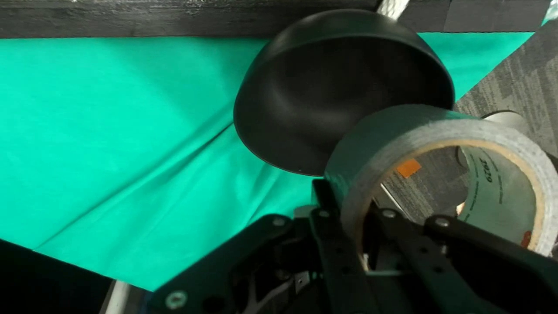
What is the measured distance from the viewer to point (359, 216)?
126 mm

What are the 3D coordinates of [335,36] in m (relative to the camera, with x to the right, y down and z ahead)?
(0.031, -0.068, 0.179)

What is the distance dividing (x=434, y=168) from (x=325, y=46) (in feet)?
5.180

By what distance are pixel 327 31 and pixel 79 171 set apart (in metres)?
0.277

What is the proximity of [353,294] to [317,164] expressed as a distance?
9.18 inches

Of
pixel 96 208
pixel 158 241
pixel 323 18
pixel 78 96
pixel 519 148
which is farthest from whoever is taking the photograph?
pixel 158 241

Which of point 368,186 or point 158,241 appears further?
point 158,241

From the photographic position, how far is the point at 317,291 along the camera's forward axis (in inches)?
3.48

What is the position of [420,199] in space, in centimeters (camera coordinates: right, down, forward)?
(76.9, 22.3, 174.7)

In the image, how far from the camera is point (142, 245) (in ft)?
1.224

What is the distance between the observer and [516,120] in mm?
1537

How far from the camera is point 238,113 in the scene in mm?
237

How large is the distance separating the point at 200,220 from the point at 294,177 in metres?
0.118

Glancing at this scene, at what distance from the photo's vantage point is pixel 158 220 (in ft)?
1.165

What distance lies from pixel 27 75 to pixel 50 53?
0.030 meters

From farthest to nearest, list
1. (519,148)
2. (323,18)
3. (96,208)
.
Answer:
(96,208) > (323,18) > (519,148)

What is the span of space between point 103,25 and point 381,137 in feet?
0.736

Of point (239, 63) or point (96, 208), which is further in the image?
point (96, 208)

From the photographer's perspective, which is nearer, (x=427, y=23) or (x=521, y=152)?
(x=521, y=152)

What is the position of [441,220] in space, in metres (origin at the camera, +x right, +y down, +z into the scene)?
(0.061, 0.023, 0.120)

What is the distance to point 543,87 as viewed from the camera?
145.4 cm

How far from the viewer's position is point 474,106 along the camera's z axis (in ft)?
4.828

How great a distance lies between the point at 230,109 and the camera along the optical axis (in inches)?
12.05
